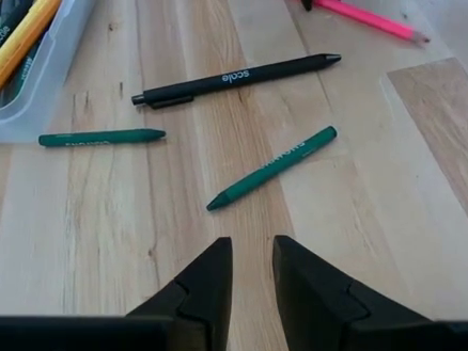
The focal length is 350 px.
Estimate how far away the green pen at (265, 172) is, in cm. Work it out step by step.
True size: about 8.9 cm
Endpoints: (208, 208), (335, 130)
Size in the image = sqrt((335 - 208)^2 + (208 - 130)^2) = 149 px
Depth = focal length * true size / size in the image = 350 * 8.9 / 149 = 20.9 cm
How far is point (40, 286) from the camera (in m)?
0.189
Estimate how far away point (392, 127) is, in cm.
20.8
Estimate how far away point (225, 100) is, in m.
0.236
